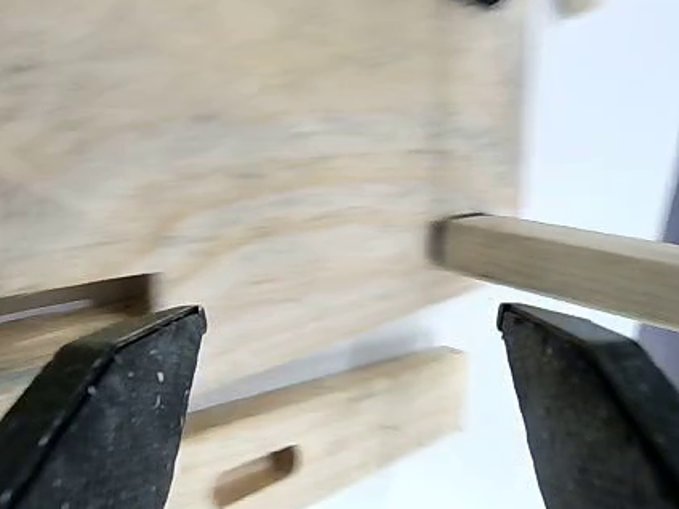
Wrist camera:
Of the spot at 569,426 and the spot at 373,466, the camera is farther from the spot at 373,466.
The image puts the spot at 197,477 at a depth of 12.9 cm.
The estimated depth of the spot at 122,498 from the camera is 6.8 cm.
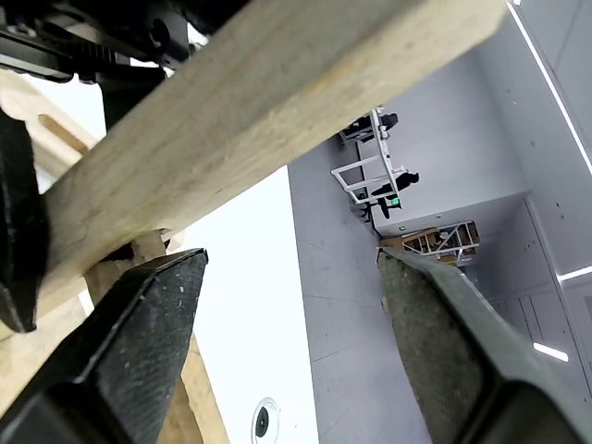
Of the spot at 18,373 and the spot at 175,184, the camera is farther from the spot at 18,373.
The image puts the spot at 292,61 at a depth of 6.0 cm.
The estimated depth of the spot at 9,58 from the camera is 8.1 cm.
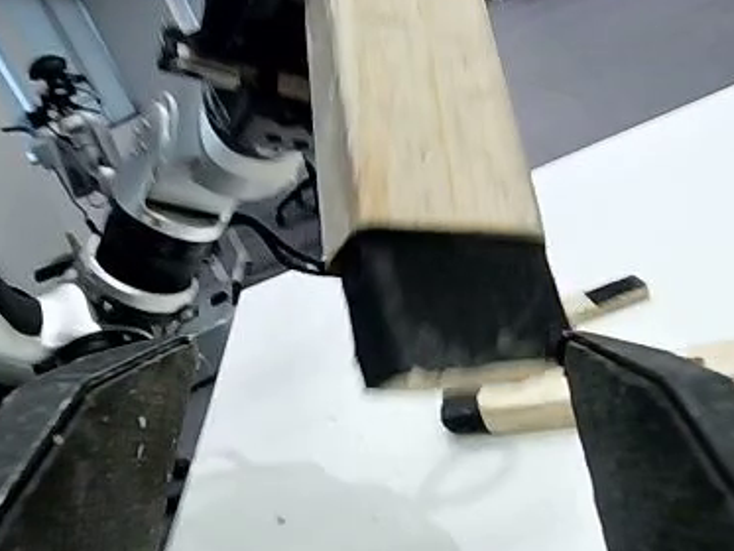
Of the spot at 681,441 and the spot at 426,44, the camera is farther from the spot at 426,44.
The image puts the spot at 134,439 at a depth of 7.9 cm.
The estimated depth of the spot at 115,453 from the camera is 7.3 cm.
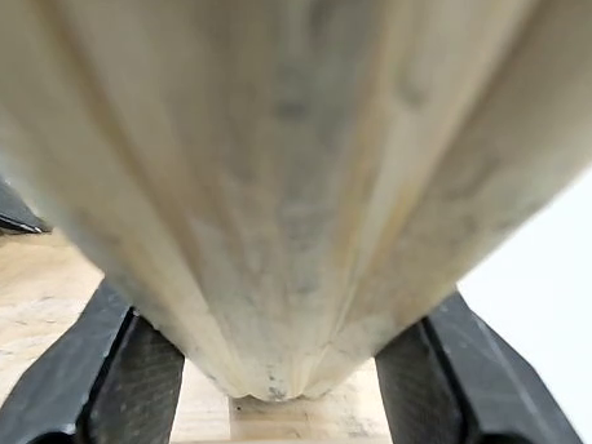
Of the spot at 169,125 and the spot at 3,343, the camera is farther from the spot at 3,343.
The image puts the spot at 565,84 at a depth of 3.8 cm.
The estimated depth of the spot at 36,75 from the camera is 3.5 cm.
